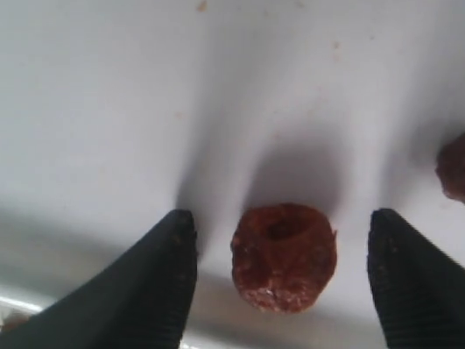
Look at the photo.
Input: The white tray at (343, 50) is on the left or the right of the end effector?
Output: Right
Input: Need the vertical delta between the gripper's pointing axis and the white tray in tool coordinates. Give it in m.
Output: 0.050 m up
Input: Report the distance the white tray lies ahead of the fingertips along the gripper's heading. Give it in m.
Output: Approx. 0.018 m
